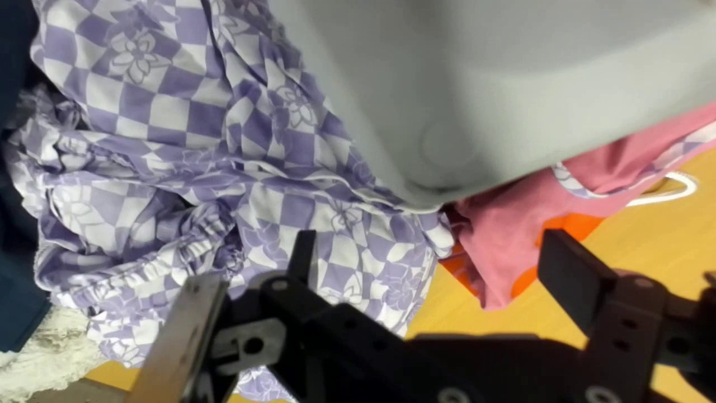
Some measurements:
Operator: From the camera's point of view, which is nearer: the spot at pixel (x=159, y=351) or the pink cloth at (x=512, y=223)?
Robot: The spot at pixel (x=159, y=351)
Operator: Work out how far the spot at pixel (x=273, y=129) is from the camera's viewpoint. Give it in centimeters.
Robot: Roughly 17.6 cm
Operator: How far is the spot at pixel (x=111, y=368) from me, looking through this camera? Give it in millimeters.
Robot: Roughly 407 mm
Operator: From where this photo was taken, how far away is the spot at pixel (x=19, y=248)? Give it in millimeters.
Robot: Roughly 217 mm
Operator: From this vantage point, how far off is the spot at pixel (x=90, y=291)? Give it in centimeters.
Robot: Roughly 19.2 cm
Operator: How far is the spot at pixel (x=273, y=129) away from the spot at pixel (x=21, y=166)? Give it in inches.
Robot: Roughly 5.1 in
